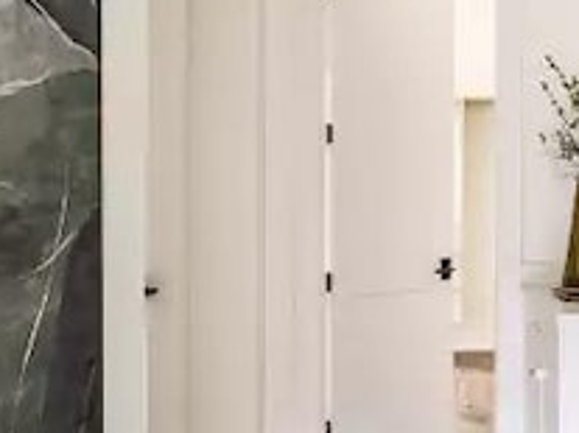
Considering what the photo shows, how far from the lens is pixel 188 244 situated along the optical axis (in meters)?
4.64

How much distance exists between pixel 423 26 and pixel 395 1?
0.90 feet

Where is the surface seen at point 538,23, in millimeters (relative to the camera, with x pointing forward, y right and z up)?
(4702, 1098, 852)

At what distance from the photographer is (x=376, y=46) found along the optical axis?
16.9 feet

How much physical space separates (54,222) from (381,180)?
347cm

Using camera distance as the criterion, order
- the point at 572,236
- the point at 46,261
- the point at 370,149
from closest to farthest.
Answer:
the point at 46,261, the point at 572,236, the point at 370,149

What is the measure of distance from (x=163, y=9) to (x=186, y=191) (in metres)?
0.75

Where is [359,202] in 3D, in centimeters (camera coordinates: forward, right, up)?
(507, 33, 7)

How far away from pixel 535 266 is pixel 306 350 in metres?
1.08

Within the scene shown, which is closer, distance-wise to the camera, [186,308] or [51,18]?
[51,18]

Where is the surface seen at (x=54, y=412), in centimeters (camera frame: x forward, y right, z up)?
(181, -37, -31)

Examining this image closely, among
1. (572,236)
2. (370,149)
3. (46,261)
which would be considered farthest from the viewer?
(370,149)

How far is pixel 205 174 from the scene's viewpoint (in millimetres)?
4683

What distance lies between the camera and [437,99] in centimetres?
558

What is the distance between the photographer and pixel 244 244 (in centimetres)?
468

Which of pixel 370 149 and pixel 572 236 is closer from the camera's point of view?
pixel 572 236

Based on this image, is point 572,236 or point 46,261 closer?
point 46,261

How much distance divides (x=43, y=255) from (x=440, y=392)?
13.6 ft

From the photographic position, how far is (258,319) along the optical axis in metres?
4.70

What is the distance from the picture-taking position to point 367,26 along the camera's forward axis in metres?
5.08

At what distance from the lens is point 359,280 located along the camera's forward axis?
16.7ft

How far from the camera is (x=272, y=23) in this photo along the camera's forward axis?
189 inches

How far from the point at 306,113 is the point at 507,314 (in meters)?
1.26
